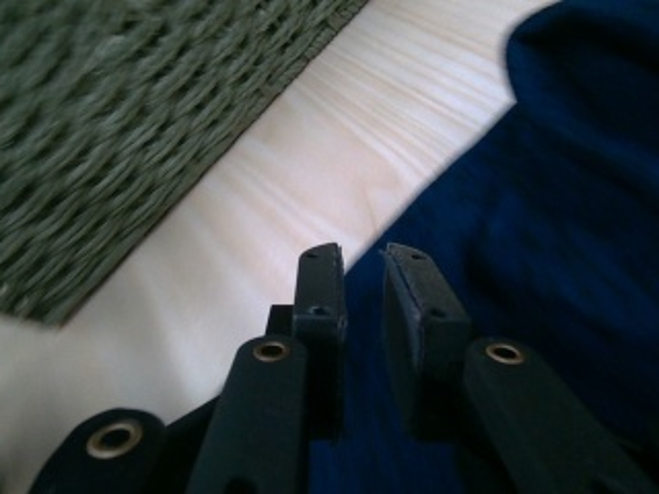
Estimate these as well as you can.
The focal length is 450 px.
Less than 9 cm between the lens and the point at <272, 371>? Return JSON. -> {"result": true}
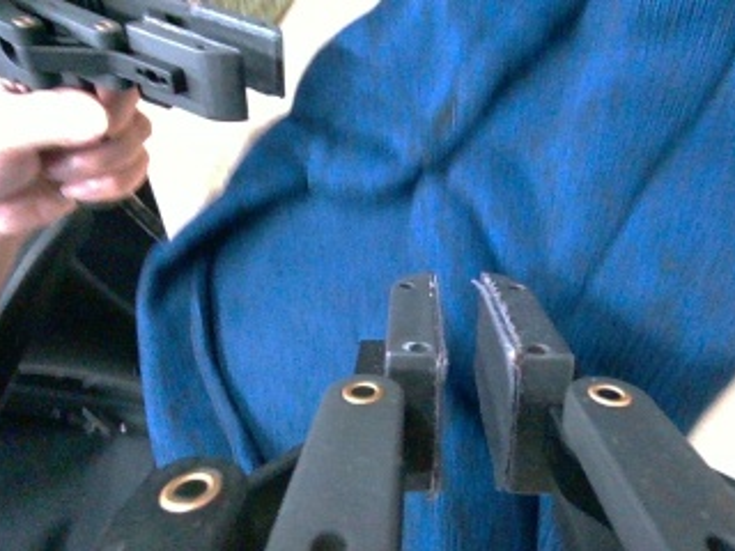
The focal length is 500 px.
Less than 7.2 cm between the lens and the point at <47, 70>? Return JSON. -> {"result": false}
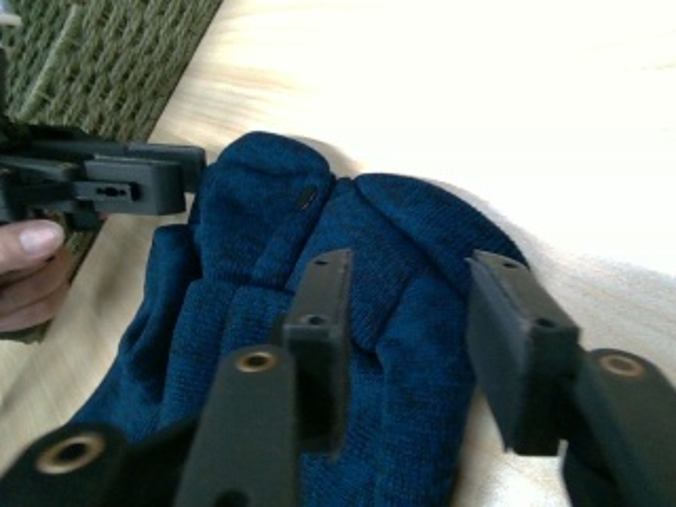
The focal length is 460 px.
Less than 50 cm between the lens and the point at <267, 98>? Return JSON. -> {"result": true}
